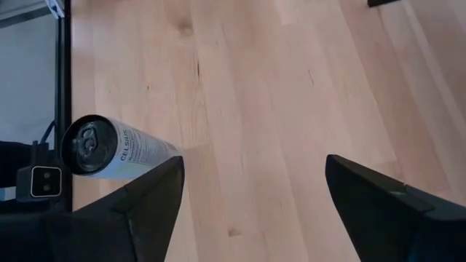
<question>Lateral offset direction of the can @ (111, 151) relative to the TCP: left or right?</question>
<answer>To reach the can @ (111, 151), the hand has to go left.</answer>
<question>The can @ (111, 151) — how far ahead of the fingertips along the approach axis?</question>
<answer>The forward offset of the can @ (111, 151) from the gripper's fingertips along the gripper's axis is 3 inches.</answer>
